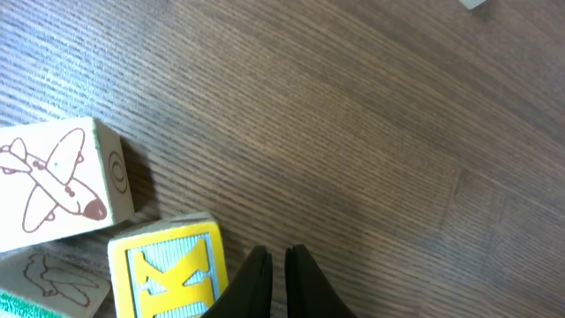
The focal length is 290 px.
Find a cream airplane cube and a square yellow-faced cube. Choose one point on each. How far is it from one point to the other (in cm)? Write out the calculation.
Cream airplane cube: pixel (65, 195), depth: about 7.3 cm
Square yellow-faced cube: pixel (168, 263), depth: about 8.0 cm
Difference across the image: about 3.1 cm
Depth difference = 8.0 - 7.3 = 0.7 cm
Total distance = sqrt(difference across the image^2 + depth difference^2) = sqrt(3.1^2 + 0.7^2) = 3.2 cm
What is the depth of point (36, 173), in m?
0.072
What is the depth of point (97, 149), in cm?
7.7
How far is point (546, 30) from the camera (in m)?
0.189
